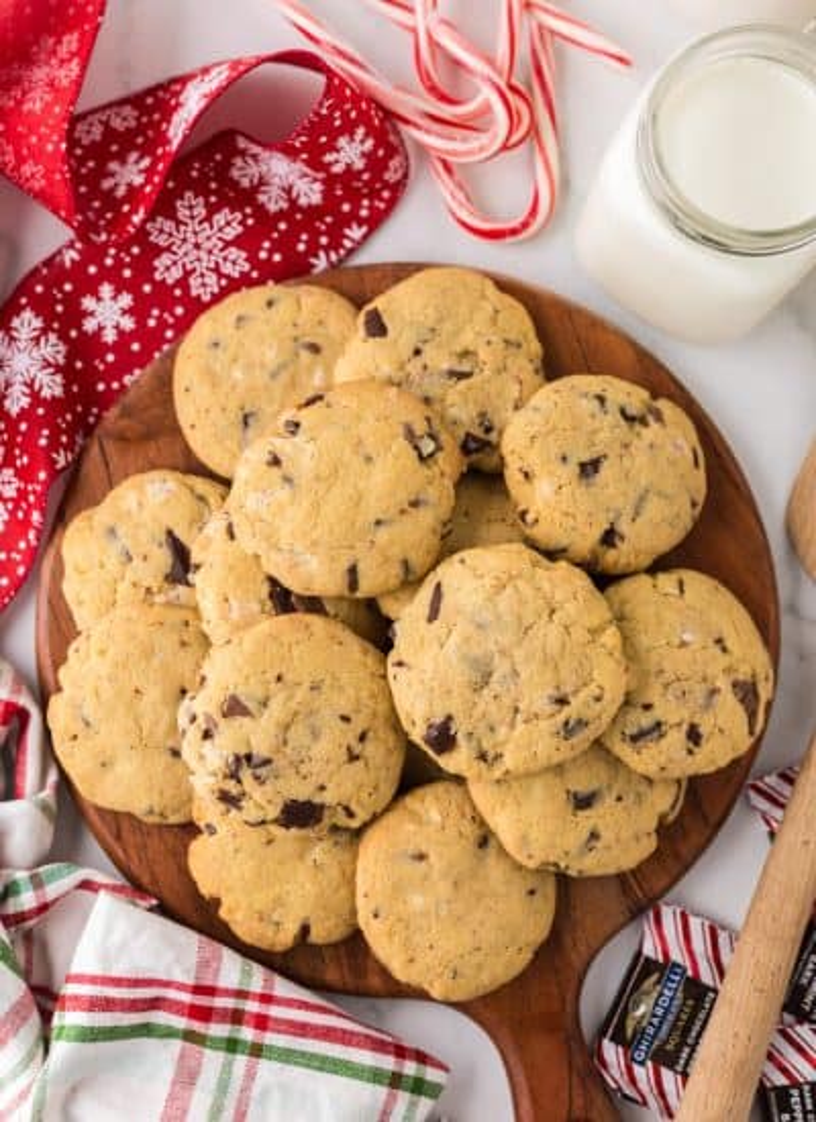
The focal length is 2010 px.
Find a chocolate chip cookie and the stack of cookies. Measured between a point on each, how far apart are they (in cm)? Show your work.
Chocolate chip cookie: at (506, 664), depth ≈ 71.9 cm
Stack of cookies: at (472, 631), depth ≈ 71.7 cm
Offset across the image ≈ 1.7 cm
Depth offset = 71.9 - 71.7 = 0.2 cm
Straight-line distance = √(offset across the image² + depth offset²) = √(1.7² + 0.2²) = 1.7 cm
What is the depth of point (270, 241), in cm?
84.8
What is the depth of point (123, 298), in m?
0.849
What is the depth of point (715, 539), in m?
0.803
